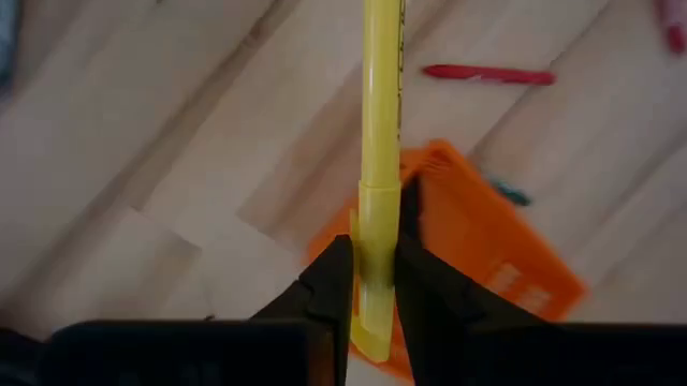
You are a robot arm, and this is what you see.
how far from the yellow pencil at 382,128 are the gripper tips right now about 4.4 centimetres
